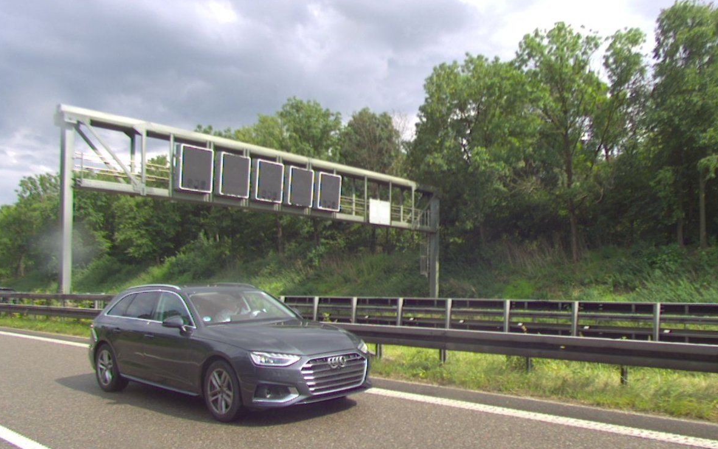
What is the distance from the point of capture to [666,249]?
108 ft

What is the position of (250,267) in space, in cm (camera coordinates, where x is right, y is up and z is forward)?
(-1064, -417, 6042)

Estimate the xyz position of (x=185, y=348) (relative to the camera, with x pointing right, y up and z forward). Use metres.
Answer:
(-1.98, -1.39, 7.02)

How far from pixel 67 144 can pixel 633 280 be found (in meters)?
27.9

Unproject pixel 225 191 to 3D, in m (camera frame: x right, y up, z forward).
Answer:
(-5.85, 1.39, 27.51)

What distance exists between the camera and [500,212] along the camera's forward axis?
4425 centimetres

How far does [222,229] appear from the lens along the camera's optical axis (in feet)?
197

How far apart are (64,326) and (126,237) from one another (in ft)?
183

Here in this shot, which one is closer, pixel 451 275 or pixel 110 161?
pixel 110 161

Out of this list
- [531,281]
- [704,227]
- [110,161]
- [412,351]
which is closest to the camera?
[412,351]

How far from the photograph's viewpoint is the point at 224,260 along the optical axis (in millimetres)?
65812

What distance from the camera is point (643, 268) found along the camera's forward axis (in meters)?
32.9

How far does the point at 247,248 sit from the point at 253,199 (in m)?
34.4

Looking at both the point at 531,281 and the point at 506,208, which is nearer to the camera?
the point at 531,281

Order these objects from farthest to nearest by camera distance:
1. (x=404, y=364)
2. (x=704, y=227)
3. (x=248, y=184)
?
1. (x=704, y=227)
2. (x=248, y=184)
3. (x=404, y=364)

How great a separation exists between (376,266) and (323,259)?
6568 mm

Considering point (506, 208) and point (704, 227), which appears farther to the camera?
point (506, 208)

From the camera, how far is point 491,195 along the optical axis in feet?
135

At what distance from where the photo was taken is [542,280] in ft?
122

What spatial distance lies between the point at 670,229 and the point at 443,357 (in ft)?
110

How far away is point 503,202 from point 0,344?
104 feet

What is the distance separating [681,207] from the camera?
34863mm

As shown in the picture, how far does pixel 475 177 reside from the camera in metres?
40.2
